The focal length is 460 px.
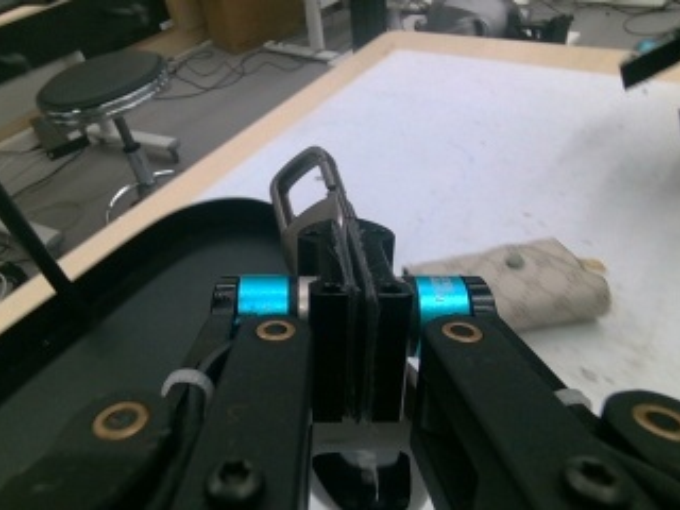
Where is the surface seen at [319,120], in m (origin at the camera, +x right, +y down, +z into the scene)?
(-0.023, -0.148, 0.507)

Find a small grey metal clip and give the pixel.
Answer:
(307, 190)

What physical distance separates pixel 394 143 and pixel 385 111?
67 mm

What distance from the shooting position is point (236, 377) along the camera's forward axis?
2.49 inches

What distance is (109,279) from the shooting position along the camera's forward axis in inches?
13.20

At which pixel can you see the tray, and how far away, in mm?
(43, 372), 293 mm

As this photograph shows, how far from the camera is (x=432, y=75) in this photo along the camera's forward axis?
0.557 metres

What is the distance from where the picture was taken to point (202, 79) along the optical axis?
2263 millimetres

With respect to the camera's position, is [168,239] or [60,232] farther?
[60,232]

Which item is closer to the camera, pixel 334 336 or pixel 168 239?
pixel 334 336

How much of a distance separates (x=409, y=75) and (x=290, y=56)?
199.9cm

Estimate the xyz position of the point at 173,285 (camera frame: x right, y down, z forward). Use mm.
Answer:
(-128, 24, 343)

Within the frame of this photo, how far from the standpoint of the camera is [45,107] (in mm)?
970

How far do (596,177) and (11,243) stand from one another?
5.388 ft

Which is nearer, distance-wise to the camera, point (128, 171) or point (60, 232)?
point (60, 232)

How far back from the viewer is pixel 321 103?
54.5cm

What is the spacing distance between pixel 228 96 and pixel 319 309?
86.53 inches

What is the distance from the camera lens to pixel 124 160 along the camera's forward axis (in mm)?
1760

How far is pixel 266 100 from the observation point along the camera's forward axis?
6.581 feet
